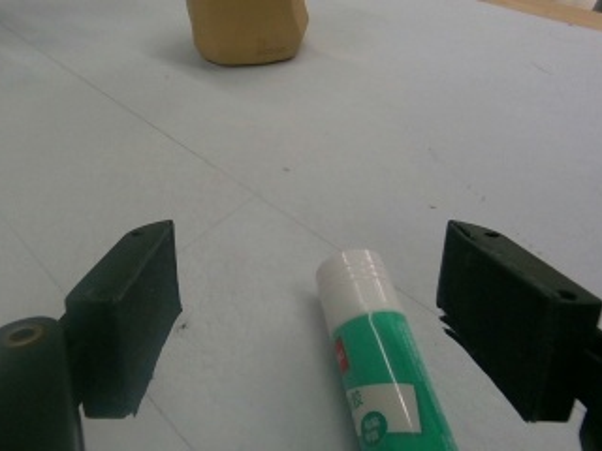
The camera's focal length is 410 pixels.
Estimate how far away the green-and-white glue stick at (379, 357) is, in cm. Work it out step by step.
Actual span ≈ 2.4 cm
Endpoints: (339, 371), (414, 346)
Span in pixels = √((414 − 339)² + (371 − 346)²) = 79 px
Distance = focal length × actual span / span in pixels = 410 × 2.4 / 79 = 12.5 cm
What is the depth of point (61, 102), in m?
0.262
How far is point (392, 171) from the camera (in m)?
0.210
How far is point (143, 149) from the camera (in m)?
0.226
